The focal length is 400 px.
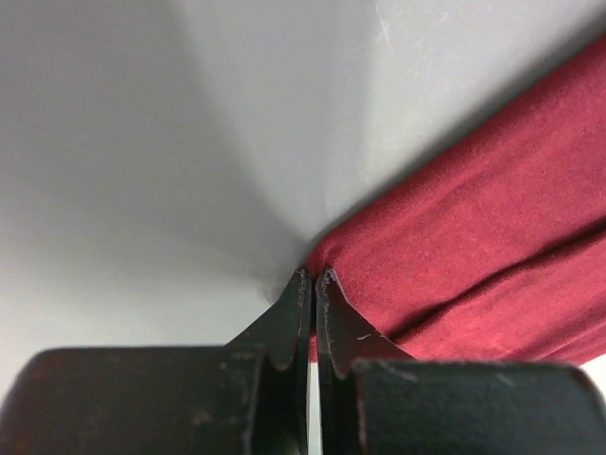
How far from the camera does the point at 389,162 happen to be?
0.115 metres

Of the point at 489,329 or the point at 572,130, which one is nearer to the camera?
the point at 572,130

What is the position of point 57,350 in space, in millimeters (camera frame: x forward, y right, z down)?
(36, -22, 11)

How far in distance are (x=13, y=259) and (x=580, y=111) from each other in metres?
0.166

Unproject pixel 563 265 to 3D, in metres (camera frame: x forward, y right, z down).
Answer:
(0.147, 0.099, 0.014)

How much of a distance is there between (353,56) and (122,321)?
0.411 feet

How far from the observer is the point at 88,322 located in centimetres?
14.9

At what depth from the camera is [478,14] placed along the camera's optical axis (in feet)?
0.286

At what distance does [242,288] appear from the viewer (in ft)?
0.486

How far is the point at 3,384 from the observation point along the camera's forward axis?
172 mm

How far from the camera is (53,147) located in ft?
0.316

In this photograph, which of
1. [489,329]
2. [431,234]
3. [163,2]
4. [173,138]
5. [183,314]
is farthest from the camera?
[489,329]

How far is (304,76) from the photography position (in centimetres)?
9.3

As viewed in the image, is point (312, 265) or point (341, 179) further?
point (312, 265)

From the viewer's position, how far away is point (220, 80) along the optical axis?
9.1cm

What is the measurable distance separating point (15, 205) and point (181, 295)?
0.060 m

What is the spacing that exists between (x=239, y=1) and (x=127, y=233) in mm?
74

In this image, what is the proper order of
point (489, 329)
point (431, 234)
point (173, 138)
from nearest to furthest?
point (173, 138)
point (431, 234)
point (489, 329)

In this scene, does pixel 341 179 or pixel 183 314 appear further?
pixel 183 314

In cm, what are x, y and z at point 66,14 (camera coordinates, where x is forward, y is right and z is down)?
(7.7, -4.6, -4.1)

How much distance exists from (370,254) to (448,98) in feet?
0.184

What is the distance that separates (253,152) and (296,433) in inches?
2.72

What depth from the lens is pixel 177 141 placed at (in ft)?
0.329
